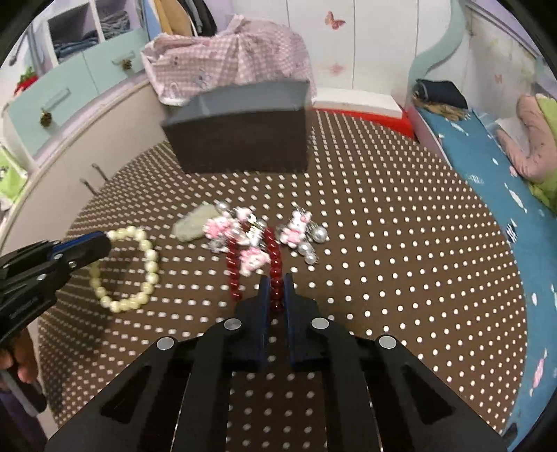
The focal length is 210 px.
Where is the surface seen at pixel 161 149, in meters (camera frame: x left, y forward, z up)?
(0.176, 0.286, 0.128)

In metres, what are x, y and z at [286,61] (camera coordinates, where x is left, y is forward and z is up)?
(-0.058, 0.785, 0.806)

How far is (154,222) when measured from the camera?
0.194 m

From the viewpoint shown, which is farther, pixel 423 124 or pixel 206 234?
pixel 423 124

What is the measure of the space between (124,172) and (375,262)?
0.354m

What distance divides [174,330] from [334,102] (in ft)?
4.129

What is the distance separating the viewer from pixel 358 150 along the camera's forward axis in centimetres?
21.7

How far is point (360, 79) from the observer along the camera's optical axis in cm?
107.6

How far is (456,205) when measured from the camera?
157mm

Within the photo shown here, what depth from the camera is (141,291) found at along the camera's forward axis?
0.485 ft

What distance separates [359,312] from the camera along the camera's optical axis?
0.403ft

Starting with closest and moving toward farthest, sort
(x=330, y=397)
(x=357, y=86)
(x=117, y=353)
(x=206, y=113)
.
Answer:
(x=330, y=397) < (x=117, y=353) < (x=206, y=113) < (x=357, y=86)

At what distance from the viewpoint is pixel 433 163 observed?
0.636 feet

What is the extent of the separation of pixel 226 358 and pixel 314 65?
1.535 metres

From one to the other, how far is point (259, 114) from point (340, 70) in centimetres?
138.4

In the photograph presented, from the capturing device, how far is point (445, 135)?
71.2cm

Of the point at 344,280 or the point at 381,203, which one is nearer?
the point at 344,280

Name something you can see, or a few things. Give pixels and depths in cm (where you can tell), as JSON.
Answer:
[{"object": "dark box", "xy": [240, 139], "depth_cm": 18.1}, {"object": "cream bead bracelet", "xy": [146, 257]}, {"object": "dark red bead bracelet", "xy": [273, 264]}]
